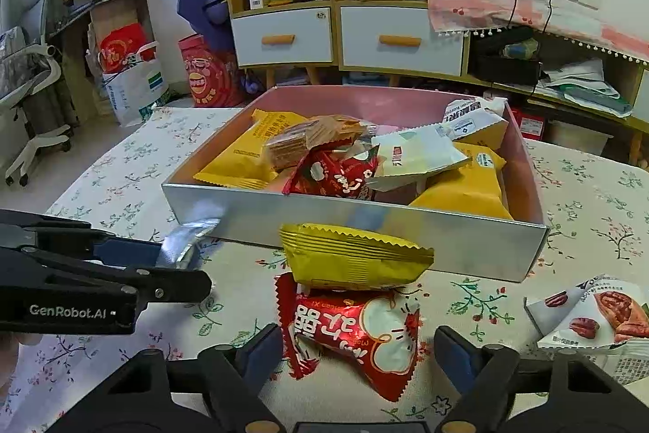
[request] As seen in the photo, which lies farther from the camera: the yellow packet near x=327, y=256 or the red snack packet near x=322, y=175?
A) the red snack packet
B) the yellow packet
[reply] A) the red snack packet
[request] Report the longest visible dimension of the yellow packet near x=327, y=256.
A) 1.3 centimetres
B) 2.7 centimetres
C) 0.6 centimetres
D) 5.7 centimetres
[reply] D) 5.7 centimetres
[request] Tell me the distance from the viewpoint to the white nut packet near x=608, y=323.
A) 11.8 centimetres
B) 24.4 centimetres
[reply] A) 11.8 centimetres
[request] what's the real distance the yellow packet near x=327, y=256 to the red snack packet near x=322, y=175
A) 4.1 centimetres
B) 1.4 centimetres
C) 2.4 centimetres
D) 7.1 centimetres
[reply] D) 7.1 centimetres
